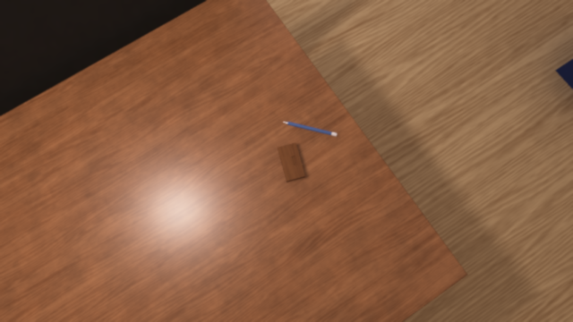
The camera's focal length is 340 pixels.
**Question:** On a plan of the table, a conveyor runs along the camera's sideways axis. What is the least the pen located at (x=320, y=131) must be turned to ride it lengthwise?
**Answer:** 15°

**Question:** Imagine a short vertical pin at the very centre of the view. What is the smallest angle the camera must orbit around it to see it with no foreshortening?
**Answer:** 77°

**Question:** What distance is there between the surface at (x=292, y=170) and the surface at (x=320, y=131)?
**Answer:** 4.4 in

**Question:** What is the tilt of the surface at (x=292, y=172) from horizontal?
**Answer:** 0°

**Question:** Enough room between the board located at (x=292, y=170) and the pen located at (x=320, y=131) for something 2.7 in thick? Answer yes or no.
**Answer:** no

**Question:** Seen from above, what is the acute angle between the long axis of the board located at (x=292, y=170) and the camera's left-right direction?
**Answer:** 75°

